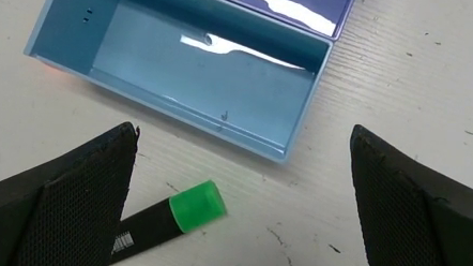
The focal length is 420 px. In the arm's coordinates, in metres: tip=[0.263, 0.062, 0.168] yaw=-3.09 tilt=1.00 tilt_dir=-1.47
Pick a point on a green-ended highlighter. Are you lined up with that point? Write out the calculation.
Green-ended highlighter: at (167, 221)
Going straight down, the gripper lands at: (266, 133)
Error right in the picture ≈ -0.067 m
Error up in the picture ≈ -0.061 m
Picture right, in the arm's axes = (cos(yaw), sin(yaw)) = (cos(-3.09), sin(-3.09)) = (-0.999, -0.052)
Picture up, in the arm's axes = (-sin(yaw), cos(yaw)) = (0.052, -0.999)
Move = error right × picture right + error up × picture up = -0.067 × (-0.999, -0.052) + (-0.061) × (0.052, -0.999) = (0.064, 0.064) m
Goal = tip + move = (0.263, 0.062) + (0.064, 0.064) = (0.327, 0.126) m
Length of the move = √(0.064² + 0.064²) = 0.091 m
Lined up (within 0.02 m)? 0.091 ≥ 0.02, so no
